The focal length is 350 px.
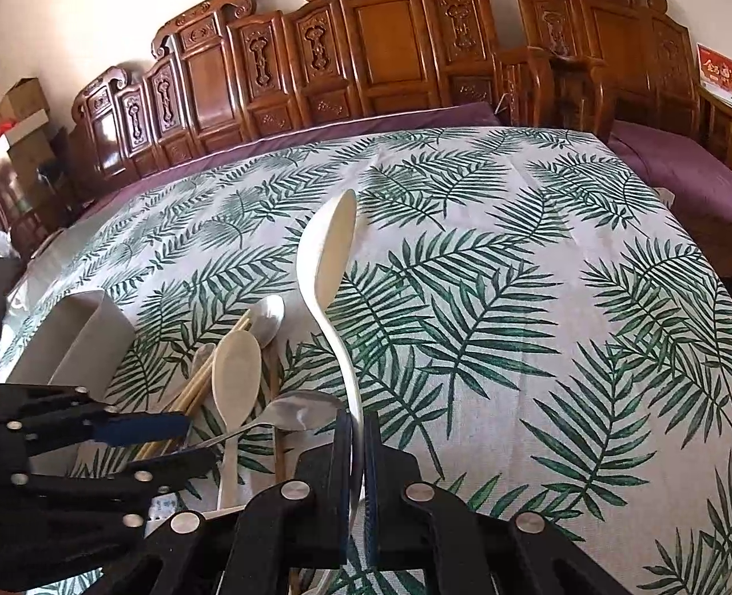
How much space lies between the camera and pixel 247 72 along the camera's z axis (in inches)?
42.11

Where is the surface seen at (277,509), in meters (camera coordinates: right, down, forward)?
(-0.020, 0.047, 0.066)

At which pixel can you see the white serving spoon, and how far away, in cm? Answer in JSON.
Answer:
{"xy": [326, 270], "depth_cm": 14.0}

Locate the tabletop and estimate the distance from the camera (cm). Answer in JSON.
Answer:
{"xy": [559, 304], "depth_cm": 21.7}

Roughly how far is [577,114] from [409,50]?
0.617 metres

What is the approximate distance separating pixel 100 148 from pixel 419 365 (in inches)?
78.37

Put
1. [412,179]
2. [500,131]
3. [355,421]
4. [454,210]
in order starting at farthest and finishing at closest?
[500,131] > [412,179] > [454,210] > [355,421]

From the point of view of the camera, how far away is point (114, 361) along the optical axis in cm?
25.4

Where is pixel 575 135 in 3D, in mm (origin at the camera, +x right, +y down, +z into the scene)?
(335, -271, 453)

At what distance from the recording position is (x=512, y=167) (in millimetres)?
380

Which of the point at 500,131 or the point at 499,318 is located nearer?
the point at 499,318

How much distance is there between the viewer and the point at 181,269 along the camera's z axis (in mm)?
354

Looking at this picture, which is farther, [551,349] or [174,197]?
[174,197]

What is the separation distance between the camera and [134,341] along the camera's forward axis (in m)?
0.281

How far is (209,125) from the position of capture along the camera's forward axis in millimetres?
1201

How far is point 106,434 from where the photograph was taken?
0.141 m

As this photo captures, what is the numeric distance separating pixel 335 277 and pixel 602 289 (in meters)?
0.201

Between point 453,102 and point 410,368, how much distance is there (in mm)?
1086

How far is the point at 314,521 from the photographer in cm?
6.8
